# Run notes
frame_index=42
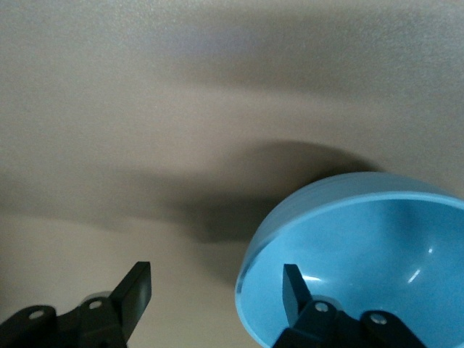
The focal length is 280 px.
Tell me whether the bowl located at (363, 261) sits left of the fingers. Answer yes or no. No.
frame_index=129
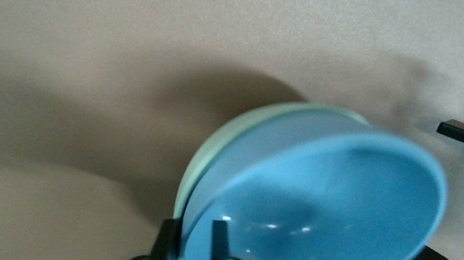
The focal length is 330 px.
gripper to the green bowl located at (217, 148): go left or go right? Right.
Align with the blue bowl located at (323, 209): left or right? Right.
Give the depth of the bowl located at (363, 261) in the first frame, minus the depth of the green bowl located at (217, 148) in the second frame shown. 28mm.
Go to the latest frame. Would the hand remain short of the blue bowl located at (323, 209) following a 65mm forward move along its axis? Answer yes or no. No.
